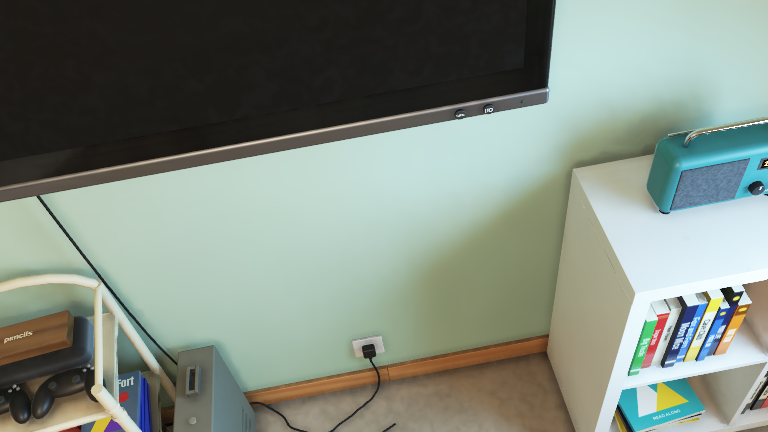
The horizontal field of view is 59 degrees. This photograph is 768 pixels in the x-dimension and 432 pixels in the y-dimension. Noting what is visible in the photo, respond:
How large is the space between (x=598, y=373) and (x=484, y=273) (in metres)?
0.363

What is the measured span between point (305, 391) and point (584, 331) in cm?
84.4

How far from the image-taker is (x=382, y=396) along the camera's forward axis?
2.005 metres

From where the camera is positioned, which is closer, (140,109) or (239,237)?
(140,109)

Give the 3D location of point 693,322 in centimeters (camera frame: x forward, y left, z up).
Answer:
(143.2, -65.2, -22.4)

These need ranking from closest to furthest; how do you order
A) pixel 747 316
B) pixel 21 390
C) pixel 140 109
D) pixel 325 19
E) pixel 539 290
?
pixel 325 19 < pixel 140 109 < pixel 21 390 < pixel 747 316 < pixel 539 290

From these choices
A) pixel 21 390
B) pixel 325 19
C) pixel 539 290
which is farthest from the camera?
pixel 539 290

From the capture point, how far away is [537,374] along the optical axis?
2001 mm

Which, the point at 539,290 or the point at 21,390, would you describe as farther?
the point at 539,290

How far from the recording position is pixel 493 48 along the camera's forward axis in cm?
108.7

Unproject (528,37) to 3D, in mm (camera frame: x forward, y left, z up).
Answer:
(1084, -230, 285)

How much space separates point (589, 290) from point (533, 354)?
584mm

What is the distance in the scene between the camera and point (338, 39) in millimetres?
1032

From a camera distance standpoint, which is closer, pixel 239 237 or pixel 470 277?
pixel 239 237

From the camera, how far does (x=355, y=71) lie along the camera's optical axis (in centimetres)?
107.9

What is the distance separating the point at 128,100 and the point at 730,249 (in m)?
1.109

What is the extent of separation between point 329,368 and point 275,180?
0.766m

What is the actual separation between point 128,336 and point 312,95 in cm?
84.7

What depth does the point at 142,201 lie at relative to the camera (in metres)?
1.378

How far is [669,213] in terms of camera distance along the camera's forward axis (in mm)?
1367

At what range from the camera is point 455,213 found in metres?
1.551

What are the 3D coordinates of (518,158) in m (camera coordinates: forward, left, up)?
(1.453, -0.287, 0.123)

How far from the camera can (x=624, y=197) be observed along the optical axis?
1408 mm
